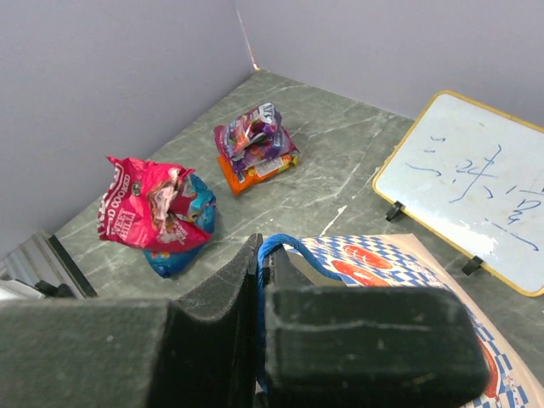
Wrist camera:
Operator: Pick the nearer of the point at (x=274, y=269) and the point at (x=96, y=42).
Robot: The point at (x=274, y=269).
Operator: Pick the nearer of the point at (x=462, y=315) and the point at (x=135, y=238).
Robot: The point at (x=462, y=315).
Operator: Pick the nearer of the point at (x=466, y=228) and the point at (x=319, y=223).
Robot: The point at (x=466, y=228).
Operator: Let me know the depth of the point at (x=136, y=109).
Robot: 80.5 centimeters.
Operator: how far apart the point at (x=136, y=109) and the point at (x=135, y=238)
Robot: 38.9 centimeters.
